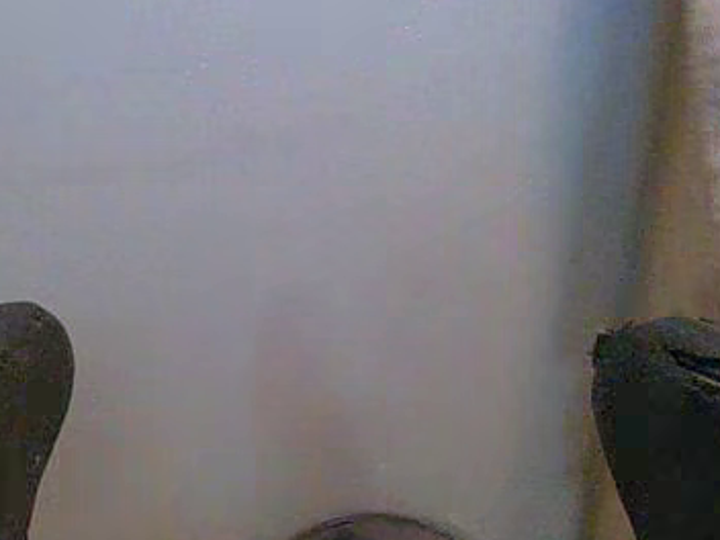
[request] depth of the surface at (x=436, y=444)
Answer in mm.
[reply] 887
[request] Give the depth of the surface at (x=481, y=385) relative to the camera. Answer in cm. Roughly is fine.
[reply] 88
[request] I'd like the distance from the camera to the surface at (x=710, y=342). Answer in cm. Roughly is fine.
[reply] 9
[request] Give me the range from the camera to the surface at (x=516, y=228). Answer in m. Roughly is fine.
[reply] 0.82
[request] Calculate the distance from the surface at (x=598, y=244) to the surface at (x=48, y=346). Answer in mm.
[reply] 818
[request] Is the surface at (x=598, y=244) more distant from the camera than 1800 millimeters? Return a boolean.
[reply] False
